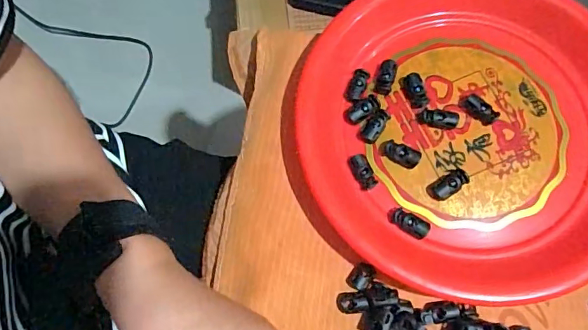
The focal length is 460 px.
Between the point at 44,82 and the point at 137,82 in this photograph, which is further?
the point at 137,82

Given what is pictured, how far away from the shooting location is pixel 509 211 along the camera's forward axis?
346 mm

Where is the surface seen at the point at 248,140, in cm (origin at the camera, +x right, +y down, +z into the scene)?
(-3.8, -2.0, 38.8)

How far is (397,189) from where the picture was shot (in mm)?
353

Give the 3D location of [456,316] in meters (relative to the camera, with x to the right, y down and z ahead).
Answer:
(0.117, 0.109, 0.334)

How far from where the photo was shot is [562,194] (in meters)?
0.34

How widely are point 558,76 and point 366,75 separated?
15.2cm

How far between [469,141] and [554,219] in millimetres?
81

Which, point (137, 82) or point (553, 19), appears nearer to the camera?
point (553, 19)

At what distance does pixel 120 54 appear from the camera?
988 mm

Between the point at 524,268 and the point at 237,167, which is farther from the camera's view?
the point at 237,167

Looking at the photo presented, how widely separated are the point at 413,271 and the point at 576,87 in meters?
0.20

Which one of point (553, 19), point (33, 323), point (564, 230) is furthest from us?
point (553, 19)

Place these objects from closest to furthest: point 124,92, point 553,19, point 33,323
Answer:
point 33,323 → point 553,19 → point 124,92

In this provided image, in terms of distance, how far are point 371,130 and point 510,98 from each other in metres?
0.12

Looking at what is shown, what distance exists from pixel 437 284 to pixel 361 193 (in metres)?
0.08

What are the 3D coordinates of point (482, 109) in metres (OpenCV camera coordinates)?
(0.146, -0.043, 0.360)

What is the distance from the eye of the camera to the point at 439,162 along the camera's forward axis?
1.170 ft

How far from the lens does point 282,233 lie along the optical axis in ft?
1.16

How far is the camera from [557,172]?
1.151ft

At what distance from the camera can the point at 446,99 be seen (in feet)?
1.21

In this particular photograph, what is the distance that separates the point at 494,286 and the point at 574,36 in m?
0.21

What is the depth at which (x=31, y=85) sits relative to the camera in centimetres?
29.7
